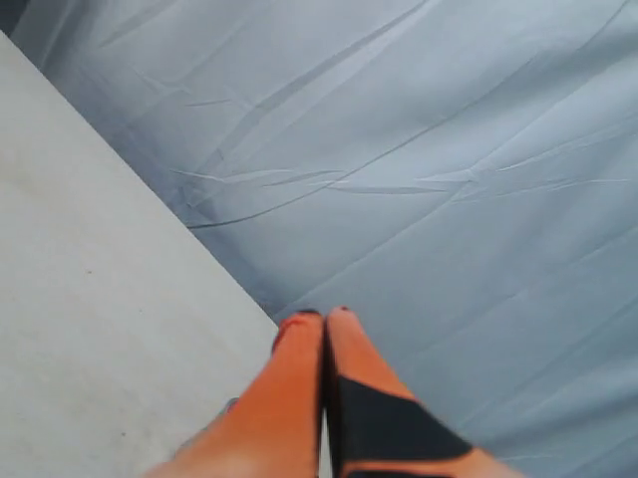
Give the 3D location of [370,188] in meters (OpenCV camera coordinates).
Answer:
(0.086, -0.048, 0.801)

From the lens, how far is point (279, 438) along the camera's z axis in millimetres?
67

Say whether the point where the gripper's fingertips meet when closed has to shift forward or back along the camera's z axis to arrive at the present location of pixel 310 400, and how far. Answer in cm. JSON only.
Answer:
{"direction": "back", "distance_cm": 4.1}

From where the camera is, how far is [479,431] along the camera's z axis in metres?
0.97

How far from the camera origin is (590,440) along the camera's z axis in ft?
3.10

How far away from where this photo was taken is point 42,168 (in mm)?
491

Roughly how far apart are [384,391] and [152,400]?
413mm

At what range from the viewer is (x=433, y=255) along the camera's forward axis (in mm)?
843

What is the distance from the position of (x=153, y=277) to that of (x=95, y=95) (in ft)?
1.08

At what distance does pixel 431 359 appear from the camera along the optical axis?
3.031 ft

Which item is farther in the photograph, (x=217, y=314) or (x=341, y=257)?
(x=341, y=257)

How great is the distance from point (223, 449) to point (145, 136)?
0.75 meters

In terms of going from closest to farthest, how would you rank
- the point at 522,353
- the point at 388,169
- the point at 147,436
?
1. the point at 147,436
2. the point at 388,169
3. the point at 522,353

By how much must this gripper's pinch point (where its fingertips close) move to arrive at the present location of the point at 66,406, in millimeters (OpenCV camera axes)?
(-180, 102, 231)

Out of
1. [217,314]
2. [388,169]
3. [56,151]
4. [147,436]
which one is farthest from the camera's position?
[388,169]

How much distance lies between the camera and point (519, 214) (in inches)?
31.69

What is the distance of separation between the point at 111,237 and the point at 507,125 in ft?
1.91

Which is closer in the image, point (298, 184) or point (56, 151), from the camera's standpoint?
point (56, 151)

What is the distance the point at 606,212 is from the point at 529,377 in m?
0.34

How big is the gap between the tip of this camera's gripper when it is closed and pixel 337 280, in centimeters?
75.2

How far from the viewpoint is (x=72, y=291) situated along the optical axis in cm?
42.6

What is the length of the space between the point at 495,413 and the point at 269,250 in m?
0.54

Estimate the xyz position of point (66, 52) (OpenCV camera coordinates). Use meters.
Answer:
(-0.361, -0.238, 0.712)

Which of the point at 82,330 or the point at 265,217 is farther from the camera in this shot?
the point at 265,217

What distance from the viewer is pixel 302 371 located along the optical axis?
8.7 centimetres

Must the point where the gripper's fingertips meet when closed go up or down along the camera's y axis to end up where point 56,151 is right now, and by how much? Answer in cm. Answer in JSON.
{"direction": "up", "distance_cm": 10.3}

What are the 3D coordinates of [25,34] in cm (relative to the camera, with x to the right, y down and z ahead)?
(-42.3, -26.6, 71.8)
